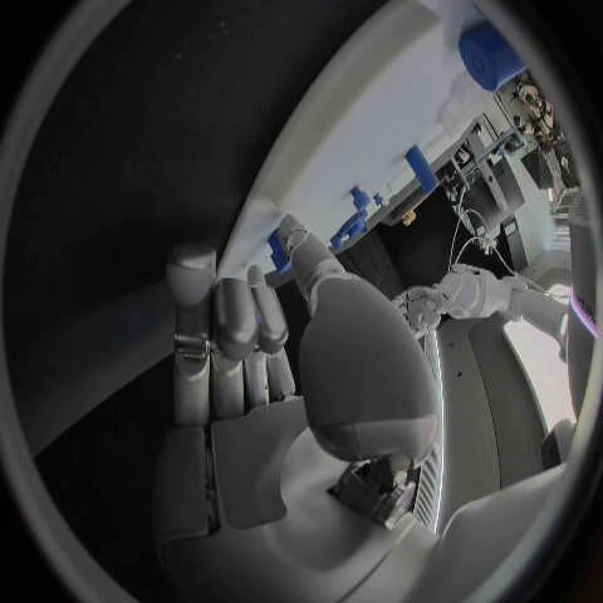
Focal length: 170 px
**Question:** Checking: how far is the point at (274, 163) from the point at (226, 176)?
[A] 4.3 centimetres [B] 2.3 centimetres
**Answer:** B

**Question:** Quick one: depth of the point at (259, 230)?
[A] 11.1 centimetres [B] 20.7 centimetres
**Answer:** A

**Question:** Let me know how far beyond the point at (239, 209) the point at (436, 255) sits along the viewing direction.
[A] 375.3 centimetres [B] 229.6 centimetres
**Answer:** B

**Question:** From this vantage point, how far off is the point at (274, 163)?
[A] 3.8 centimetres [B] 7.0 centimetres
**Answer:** B

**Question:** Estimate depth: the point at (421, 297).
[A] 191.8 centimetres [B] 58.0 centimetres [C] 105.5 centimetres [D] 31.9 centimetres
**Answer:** D

